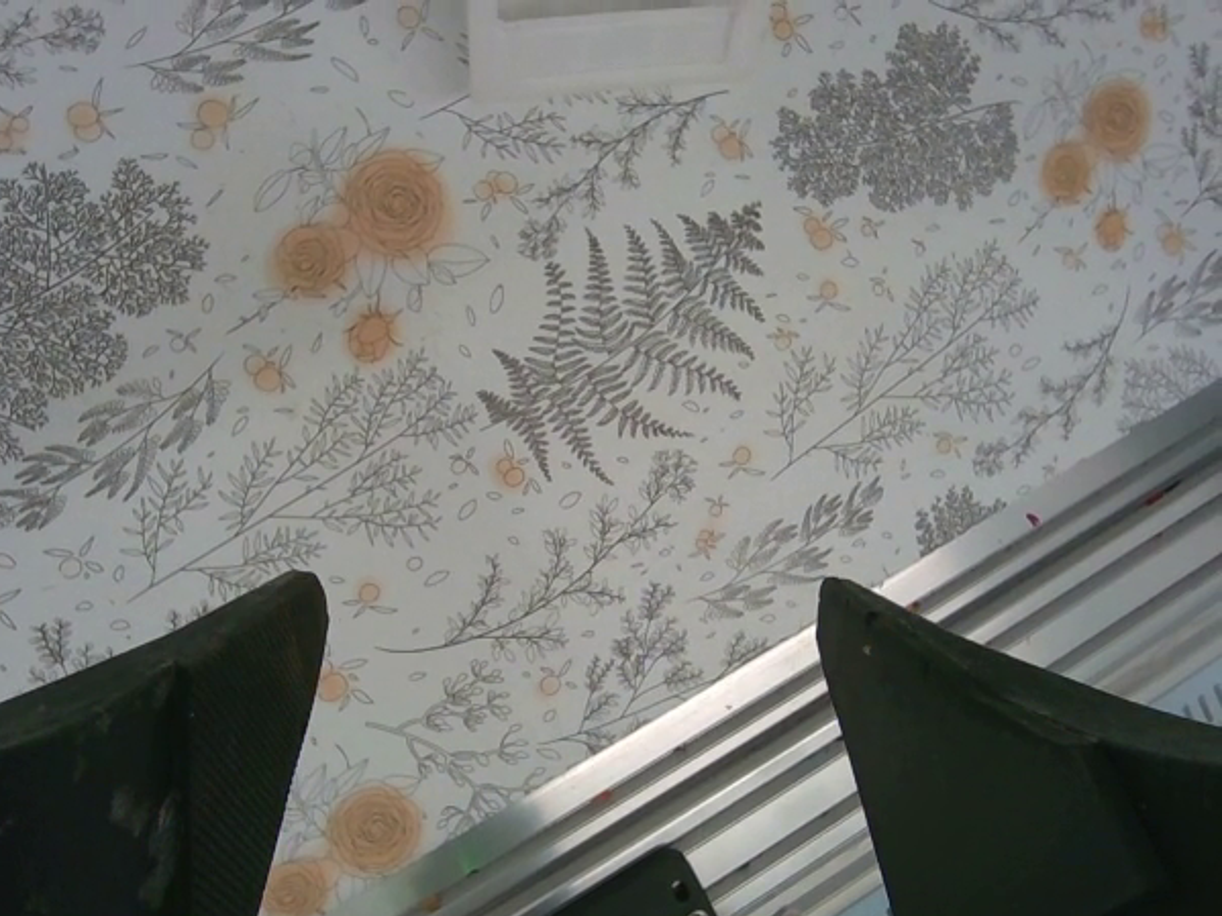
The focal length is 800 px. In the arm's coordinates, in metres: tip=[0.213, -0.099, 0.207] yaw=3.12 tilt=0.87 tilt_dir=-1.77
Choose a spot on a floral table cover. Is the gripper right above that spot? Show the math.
Floral table cover: at (576, 376)
Spot straight below the gripper: (479, 528)
Offset right in the picture ≈ 0.043 m
Offset up in the picture ≈ 0.066 m
Picture right, in the arm's axes = (cos(yaw), sin(yaw)) = (cos(3.12), sin(3.12)) = (-1.000, 0.022)
Picture up, in the arm's axes = (-sin(yaw), cos(yaw)) = (-0.022, -1.000)
Move = offset right × picture right + offset up × picture up = 0.043 × (-1.000, 0.022) + 0.066 × (-0.022, -1.000) = (-0.044, -0.065) m
New position = tip + move = (0.213, -0.099) + (-0.044, -0.065) = (0.169, -0.164) m
Length of the move = √((-0.044)² + (-0.065)²) = 0.078 m
Lined up (within 0.02 m)? 0.078 ≥ 0.02, so no
